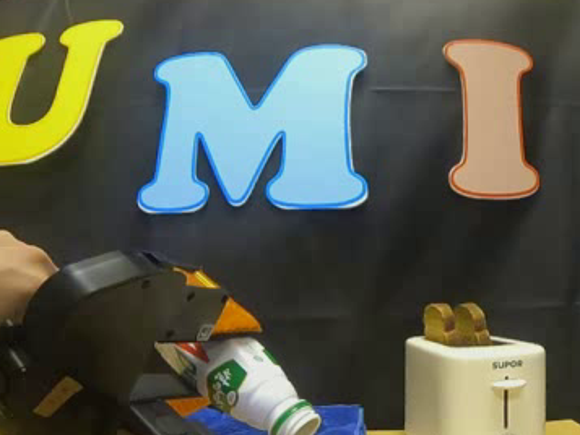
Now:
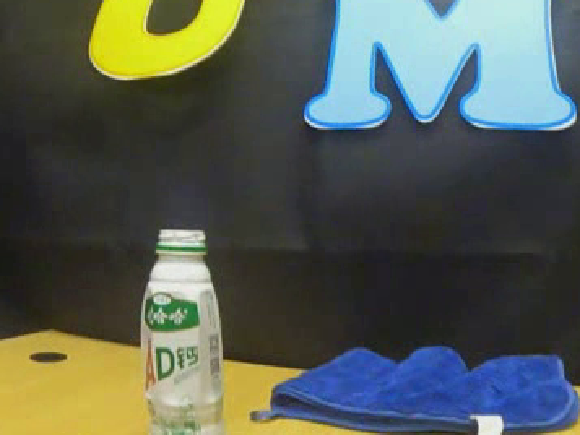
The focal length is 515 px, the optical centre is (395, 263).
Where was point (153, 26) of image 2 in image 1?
[16, 115]
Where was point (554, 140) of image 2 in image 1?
[352, 214]
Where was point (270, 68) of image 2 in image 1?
[114, 153]
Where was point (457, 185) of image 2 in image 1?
[267, 259]
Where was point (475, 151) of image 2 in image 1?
[281, 228]
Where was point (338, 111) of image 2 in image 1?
[164, 197]
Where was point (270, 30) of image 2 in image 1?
[115, 116]
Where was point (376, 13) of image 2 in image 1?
[199, 105]
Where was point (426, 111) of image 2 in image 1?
[237, 195]
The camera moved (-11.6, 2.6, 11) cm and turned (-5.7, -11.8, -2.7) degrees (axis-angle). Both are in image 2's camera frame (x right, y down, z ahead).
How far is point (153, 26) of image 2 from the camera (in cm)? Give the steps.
In image 1: (16, 115)
Lens distortion: too large to triangulate
Estimated depth ≈ 69.8 cm
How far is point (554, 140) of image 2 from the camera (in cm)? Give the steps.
In image 1: (352, 214)
Lens distortion: too large to triangulate
Estimated depth ≈ 65.0 cm
